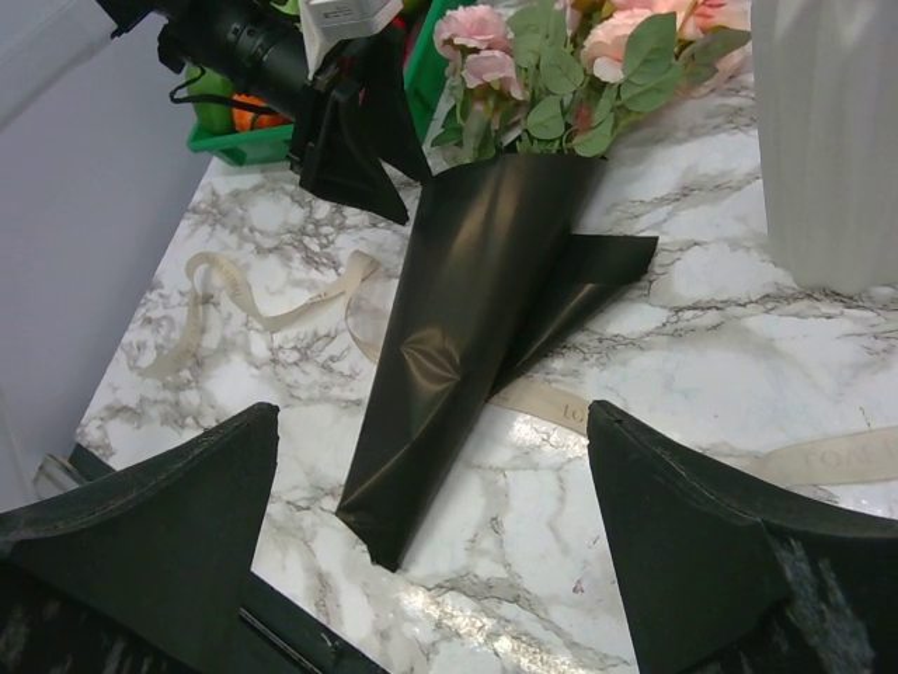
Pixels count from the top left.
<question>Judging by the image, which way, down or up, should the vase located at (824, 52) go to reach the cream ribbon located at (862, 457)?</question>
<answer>down</answer>
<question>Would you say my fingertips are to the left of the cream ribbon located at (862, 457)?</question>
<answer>yes</answer>
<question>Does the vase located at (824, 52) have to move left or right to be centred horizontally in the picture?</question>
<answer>left</answer>
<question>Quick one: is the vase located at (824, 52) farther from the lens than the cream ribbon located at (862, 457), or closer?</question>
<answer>closer</answer>
